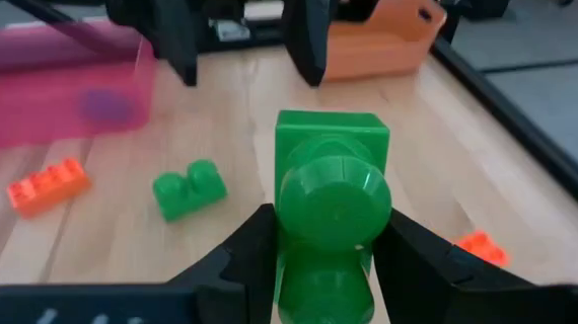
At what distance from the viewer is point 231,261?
6.6 cm

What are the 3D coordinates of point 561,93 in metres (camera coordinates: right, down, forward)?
(1.543, -0.388, 1.826)

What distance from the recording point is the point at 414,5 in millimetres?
495

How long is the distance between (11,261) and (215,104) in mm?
259

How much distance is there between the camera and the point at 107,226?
0.300m

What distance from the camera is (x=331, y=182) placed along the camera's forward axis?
0.072 meters

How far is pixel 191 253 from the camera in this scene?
280mm

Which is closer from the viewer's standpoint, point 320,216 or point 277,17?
point 320,216

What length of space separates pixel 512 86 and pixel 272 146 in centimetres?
204.9

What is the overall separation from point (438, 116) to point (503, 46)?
234.0 centimetres

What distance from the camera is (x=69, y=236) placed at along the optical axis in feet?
0.961

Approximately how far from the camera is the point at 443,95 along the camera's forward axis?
43.2 centimetres

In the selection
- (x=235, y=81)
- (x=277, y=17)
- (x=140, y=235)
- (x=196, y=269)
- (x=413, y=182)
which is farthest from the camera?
(x=277, y=17)

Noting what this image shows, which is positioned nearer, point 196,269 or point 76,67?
point 196,269

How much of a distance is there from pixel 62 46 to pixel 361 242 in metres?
0.545

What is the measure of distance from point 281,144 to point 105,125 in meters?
0.361

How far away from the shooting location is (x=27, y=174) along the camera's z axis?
0.346m

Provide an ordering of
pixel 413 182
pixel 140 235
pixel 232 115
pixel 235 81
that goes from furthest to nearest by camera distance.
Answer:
1. pixel 235 81
2. pixel 232 115
3. pixel 413 182
4. pixel 140 235

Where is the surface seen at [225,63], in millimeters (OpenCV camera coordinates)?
(-96, -151, 498)

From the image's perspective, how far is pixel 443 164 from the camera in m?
0.348

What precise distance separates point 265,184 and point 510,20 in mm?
2972

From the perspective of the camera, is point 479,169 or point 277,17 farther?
point 277,17

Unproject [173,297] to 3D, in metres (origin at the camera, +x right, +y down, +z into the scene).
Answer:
(-0.012, 0.014, 0.035)
